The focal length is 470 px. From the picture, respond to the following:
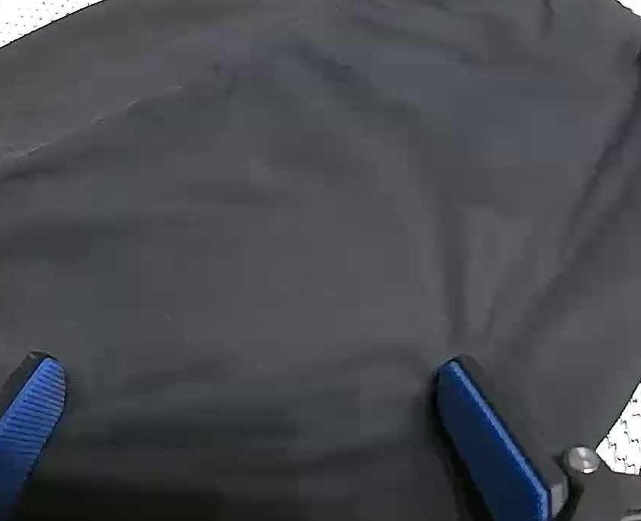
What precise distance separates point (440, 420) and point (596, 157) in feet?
0.50

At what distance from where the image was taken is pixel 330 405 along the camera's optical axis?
0.13m

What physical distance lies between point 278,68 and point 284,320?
0.12 m

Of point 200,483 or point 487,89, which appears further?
point 487,89

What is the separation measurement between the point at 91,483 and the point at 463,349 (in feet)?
0.37

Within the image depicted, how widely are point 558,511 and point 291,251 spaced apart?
0.360 feet

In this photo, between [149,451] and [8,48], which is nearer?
[149,451]

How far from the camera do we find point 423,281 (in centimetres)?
15.1

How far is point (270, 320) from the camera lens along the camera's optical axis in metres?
0.14

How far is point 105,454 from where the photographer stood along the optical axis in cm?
10.9

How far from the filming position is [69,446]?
0.354 feet

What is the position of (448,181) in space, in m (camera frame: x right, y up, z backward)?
(0.049, 0.029, -0.175)

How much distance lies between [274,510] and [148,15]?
0.23 m

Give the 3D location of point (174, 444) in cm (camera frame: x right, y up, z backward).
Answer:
(-3.7, -4.9, -11.4)

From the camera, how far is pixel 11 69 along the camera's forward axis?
0.18m

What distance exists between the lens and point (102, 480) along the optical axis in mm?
105

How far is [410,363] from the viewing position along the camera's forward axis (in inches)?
5.35

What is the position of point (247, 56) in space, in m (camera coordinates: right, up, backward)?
(-0.031, 0.092, -0.199)

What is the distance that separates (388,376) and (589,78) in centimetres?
21.7

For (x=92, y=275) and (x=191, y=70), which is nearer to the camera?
(x=92, y=275)

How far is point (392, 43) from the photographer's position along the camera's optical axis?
0.704 ft
